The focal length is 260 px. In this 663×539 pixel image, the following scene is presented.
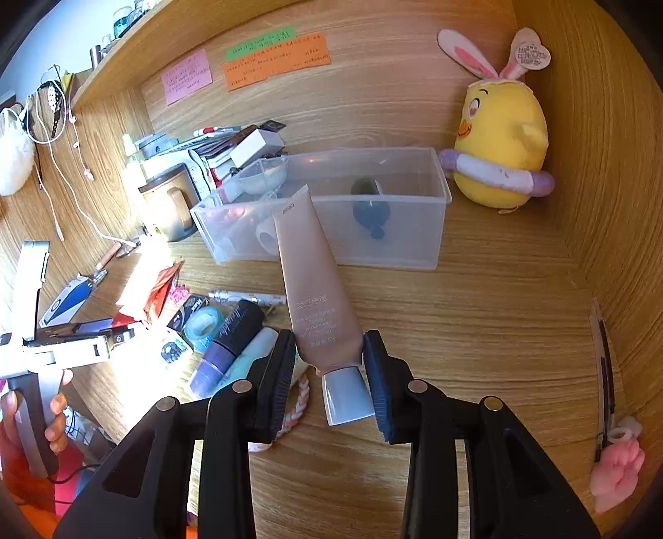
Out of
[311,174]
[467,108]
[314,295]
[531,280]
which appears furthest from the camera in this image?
[311,174]

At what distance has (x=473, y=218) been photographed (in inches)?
10.78

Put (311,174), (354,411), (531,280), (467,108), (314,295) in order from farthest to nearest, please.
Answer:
(311,174)
(467,108)
(531,280)
(314,295)
(354,411)

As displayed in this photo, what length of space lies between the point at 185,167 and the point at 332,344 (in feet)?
1.293

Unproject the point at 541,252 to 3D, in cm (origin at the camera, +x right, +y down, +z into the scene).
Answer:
(23.7, -2.5, 20.8)

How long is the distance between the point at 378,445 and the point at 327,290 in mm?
95

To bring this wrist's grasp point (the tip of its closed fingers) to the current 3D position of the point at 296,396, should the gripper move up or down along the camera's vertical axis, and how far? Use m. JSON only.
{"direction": "down", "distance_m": 0.043}

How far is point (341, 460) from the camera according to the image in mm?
119

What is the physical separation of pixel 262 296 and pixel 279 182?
224 millimetres

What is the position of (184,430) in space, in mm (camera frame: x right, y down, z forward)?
(-46, 50, 61)

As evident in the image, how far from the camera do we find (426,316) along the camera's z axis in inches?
7.36

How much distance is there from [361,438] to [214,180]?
0.438 meters

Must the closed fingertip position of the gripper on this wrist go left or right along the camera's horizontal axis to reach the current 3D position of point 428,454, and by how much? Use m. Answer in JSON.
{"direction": "right", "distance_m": 0.024}

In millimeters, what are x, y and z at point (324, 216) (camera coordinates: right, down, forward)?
(-2, -50, 214)

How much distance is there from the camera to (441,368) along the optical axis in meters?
0.151

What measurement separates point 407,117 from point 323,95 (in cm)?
14.4

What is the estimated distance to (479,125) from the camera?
215 millimetres

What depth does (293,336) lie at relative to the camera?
0.374ft

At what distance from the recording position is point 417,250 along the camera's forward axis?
214 mm

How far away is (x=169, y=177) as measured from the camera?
0.314 meters

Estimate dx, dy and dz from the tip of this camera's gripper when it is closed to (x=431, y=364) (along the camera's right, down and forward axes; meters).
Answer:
(0.070, 0.024, 0.027)

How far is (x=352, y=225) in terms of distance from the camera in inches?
8.42

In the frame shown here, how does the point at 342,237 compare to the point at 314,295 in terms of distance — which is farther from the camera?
the point at 342,237

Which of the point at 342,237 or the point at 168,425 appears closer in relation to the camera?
the point at 168,425

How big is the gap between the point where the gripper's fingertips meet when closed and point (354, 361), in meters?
0.022

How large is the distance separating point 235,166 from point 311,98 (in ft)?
0.609

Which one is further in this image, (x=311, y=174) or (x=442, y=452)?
(x=311, y=174)
